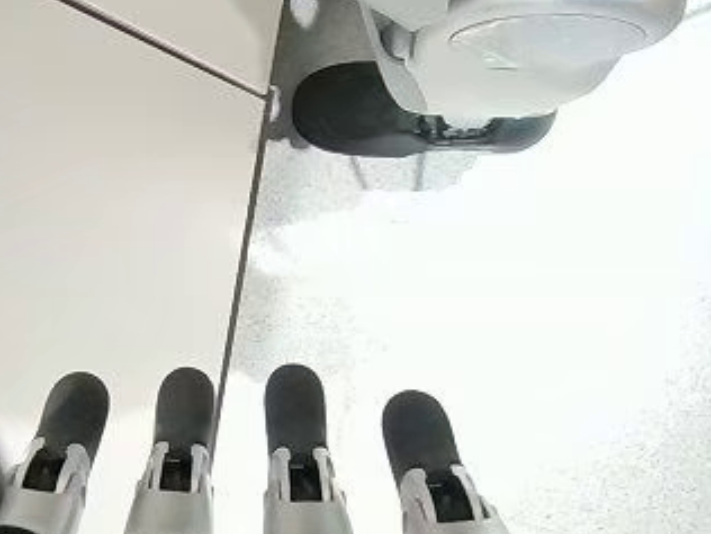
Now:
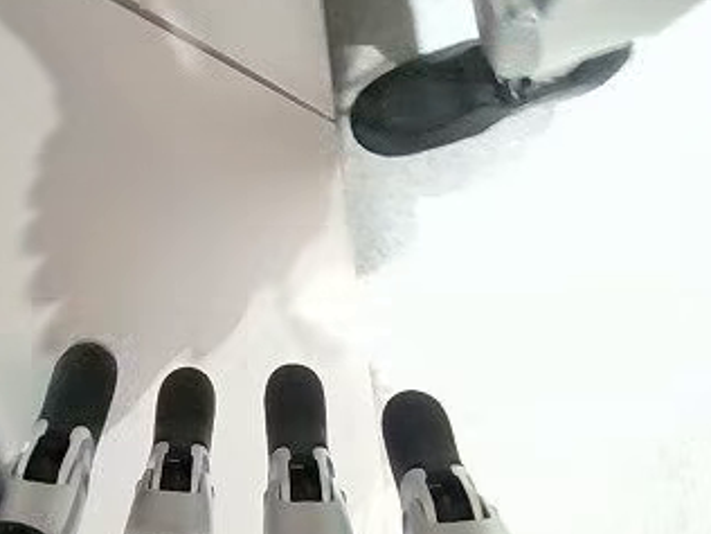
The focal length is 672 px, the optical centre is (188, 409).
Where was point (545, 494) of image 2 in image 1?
[359, 490]
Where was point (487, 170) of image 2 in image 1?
[406, 185]
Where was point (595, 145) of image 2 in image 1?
[501, 197]
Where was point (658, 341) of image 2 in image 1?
[491, 389]
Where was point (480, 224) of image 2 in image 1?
[384, 233]
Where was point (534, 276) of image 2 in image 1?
[413, 297]
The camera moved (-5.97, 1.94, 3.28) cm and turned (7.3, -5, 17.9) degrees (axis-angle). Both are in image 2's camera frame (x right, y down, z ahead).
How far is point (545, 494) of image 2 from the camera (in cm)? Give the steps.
Same point in image 1: (359, 490)
Lens distortion: small
Corrected for the turn = (359, 490) rotated by (-7.3, 5, -17.9) degrees = (457, 512)
Disparity in x = 457 - 545 = -88 px
Pixels from centre = 457 - 188 = 269 px
Depth = (focal length * move right - pixels from centre * move ahead) / disparity = (672 * (-5.97) - 269 * 3.28) / (-88) = (-4011.84 - 882.32) / (-88) = -4894.16 / (-88) = 55.6 cm
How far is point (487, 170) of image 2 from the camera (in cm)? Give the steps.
Same point in image 1: (406, 185)
Lens distortion: small
Corrected for the turn = (406, 185) rotated by (-7.3, 5, -17.9) degrees = (395, 207)
Disparity in x = 395 - 487 = -92 px
Pixels from centre = 395 - 188 = 207 px
Depth = (focal length * move right - pixels from centre * move ahead) / disparity = (672 * (-5.97) - 207 * 3.28) / (-92) = (-4011.84 - 678.96) / (-92) = -4690.8 / (-92) = 51.0 cm
